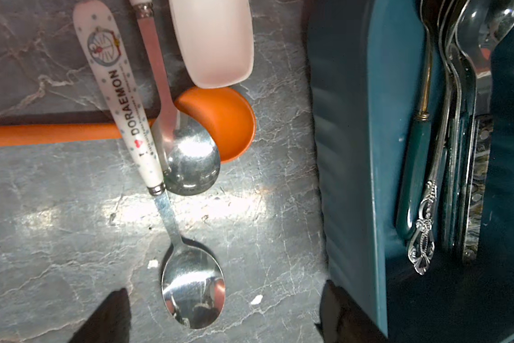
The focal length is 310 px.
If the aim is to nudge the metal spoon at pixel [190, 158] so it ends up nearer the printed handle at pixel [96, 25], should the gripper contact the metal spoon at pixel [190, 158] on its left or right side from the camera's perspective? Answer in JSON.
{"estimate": "right"}
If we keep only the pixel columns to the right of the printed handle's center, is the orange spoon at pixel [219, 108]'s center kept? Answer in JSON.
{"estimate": "yes"}
